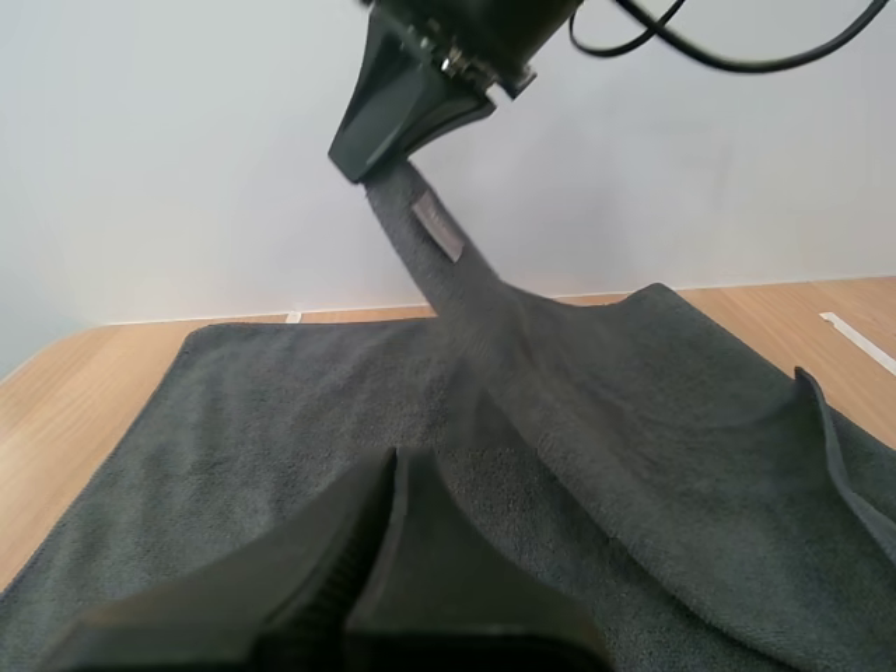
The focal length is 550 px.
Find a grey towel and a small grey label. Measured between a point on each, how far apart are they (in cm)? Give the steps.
Grey towel: at (686, 489), depth ≈ 28.1 cm
Small grey label: at (434, 217), depth ≈ 25.3 cm
Gap across the image ≈ 18.7 cm
Depth gap = 28.1 - 25.3 = 2.8 cm
Distance = sqrt(gap across the image^2 + depth gap^2) = sqrt(18.7^2 + 2.8^2) = 18.9 cm
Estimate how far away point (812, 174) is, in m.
0.442
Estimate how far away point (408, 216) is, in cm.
25.1
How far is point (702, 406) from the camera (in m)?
0.345
